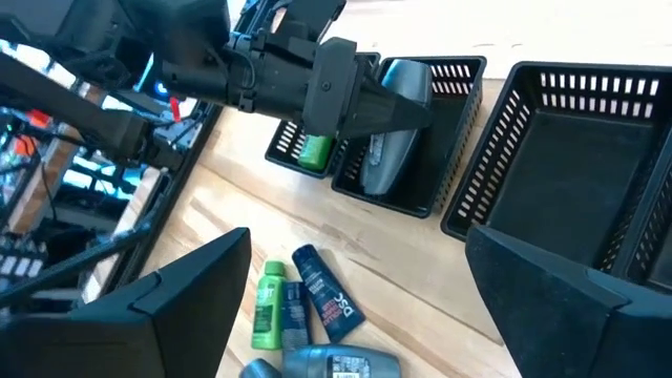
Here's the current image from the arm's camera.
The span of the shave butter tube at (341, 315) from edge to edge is 3.6 centimetres.
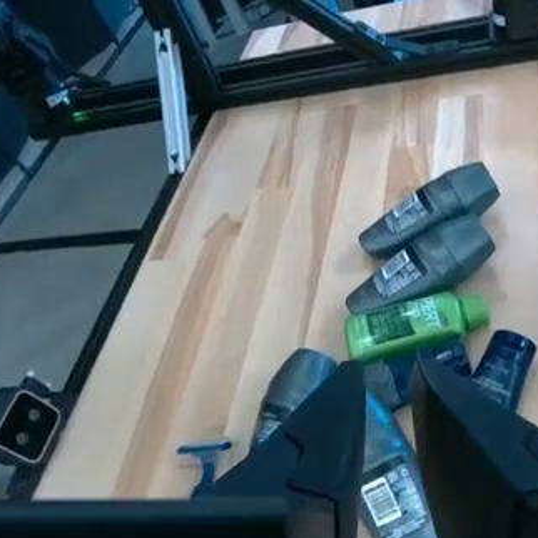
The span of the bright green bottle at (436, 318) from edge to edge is 3.2 centimetres.
